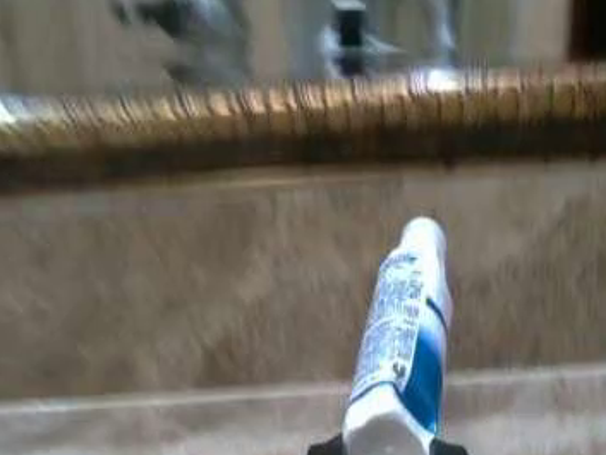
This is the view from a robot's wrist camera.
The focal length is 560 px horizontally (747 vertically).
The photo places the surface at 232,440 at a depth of 39.7 centimetres.
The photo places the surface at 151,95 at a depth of 40.0 centimetres.
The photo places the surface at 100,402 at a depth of 45.5 centimetres.
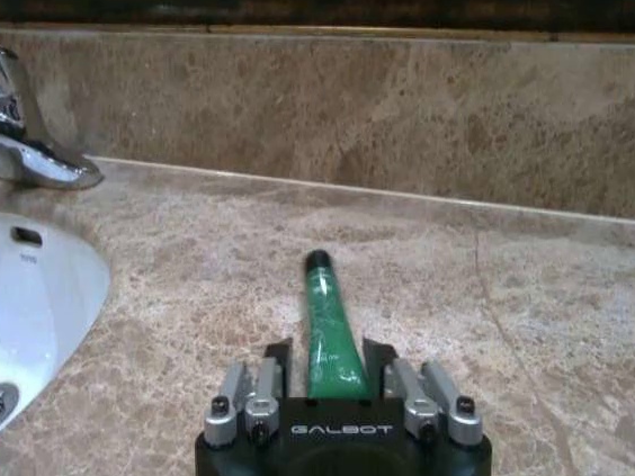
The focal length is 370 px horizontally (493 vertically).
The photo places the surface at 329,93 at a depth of 39.6 centimetres.
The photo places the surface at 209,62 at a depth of 41.7 centimetres.
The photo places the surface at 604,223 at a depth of 36.3 centimetres.
